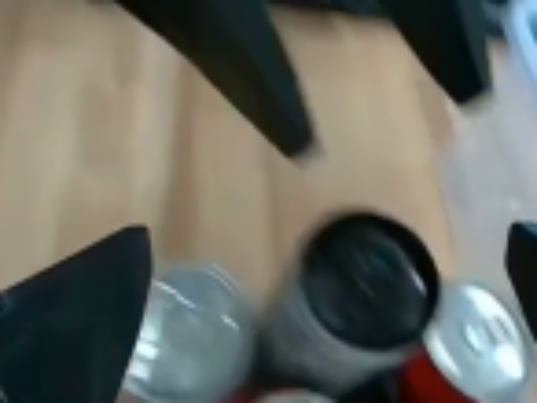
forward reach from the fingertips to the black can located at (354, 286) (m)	0.07
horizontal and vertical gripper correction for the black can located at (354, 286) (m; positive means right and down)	[+0.01, +0.06]
